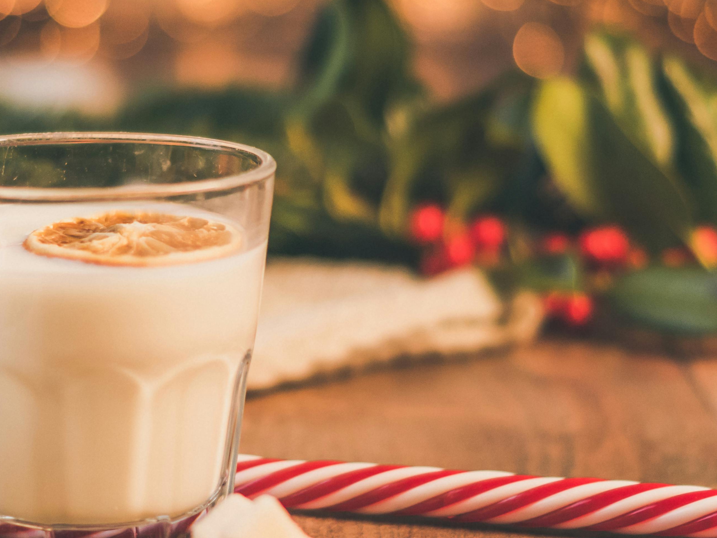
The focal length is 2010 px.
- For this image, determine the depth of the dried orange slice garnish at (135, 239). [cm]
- 42.3 cm
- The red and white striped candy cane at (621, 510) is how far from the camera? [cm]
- 45.8 cm
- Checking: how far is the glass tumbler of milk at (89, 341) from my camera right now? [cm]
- 41.9 cm
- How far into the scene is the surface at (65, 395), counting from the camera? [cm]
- 42.5 cm
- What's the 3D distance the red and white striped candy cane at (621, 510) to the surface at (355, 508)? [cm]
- 6.1 cm
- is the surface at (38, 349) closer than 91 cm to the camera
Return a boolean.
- true
